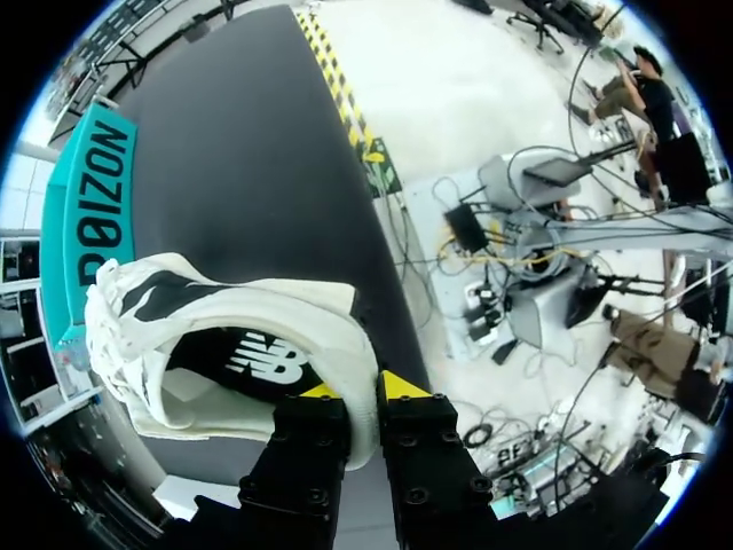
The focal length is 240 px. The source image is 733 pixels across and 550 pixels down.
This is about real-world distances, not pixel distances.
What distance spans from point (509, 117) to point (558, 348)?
1411 mm

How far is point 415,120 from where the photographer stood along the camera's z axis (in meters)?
0.998

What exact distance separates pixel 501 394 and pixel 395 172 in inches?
50.69

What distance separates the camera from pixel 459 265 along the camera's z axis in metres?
0.926

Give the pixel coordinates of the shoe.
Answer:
(229, 343)

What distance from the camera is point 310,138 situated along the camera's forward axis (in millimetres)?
263

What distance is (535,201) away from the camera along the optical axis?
693 millimetres

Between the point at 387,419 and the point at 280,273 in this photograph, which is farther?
the point at 280,273

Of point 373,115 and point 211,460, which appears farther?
point 373,115

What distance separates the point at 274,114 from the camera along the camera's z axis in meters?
0.259

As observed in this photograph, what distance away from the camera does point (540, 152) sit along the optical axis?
68.2 centimetres

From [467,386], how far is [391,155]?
119.6 cm

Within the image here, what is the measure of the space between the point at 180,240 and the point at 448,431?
0.374 metres

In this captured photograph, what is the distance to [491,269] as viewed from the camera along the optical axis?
36.24 inches

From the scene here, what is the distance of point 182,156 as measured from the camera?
259 millimetres

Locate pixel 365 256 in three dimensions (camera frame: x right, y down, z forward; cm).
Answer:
(-0.1, -2.9, 27.4)

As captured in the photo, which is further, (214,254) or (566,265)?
(566,265)

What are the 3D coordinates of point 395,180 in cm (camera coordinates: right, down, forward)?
(12.7, -45.2, 101.3)
